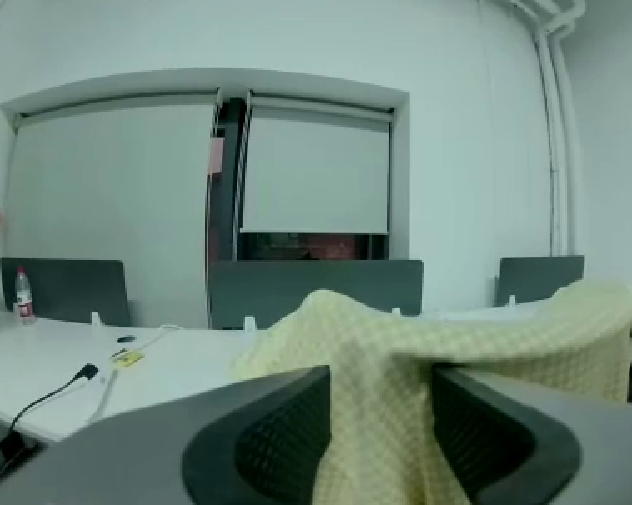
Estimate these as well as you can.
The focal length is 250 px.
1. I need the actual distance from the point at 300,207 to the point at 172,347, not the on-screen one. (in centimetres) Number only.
73.7
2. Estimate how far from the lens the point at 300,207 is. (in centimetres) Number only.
114.5
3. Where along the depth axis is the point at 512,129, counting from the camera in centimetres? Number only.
102.5
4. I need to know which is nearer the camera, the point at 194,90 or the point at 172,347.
point at 172,347
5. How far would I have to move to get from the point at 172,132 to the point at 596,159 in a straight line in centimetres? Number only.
237.5
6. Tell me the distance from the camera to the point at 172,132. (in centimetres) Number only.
102.7
